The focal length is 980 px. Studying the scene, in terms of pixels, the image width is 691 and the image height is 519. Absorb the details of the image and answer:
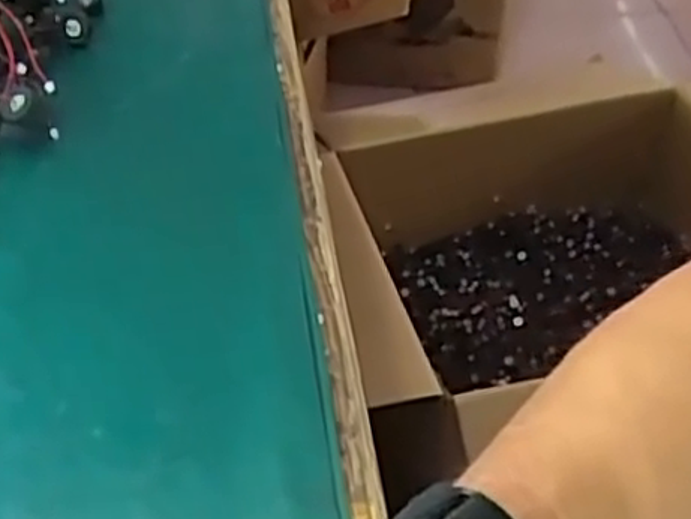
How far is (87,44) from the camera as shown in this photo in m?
0.578

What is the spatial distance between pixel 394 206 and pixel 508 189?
15.9 cm

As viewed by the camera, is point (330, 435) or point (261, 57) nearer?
point (330, 435)

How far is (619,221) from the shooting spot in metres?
1.408

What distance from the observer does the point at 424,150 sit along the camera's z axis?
48.98 inches

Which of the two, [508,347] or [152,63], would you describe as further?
[508,347]

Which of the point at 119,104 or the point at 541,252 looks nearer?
the point at 119,104

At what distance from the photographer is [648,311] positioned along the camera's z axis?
38.4cm

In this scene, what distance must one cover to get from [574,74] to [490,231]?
0.252m

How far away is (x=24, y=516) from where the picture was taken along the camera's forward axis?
1.216 feet

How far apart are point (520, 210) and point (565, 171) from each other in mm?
76

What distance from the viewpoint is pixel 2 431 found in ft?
1.296

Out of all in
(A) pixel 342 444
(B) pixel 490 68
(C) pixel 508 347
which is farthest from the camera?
(B) pixel 490 68

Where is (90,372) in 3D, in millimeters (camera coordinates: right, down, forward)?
(-110, 49, 416)

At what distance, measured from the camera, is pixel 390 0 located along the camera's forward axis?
1391mm

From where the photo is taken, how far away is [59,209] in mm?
488

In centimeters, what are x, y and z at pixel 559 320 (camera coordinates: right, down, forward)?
(24.7, 7.0, 122.2)

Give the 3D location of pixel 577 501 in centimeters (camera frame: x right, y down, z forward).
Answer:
(6.9, 7.3, 32.2)

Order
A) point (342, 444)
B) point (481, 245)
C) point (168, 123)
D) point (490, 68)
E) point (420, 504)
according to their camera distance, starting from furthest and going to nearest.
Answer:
1. point (490, 68)
2. point (481, 245)
3. point (168, 123)
4. point (342, 444)
5. point (420, 504)

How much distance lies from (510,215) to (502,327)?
7.65 inches

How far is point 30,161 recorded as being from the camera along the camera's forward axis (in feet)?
1.667

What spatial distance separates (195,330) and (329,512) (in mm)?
108

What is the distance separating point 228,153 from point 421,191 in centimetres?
77.6
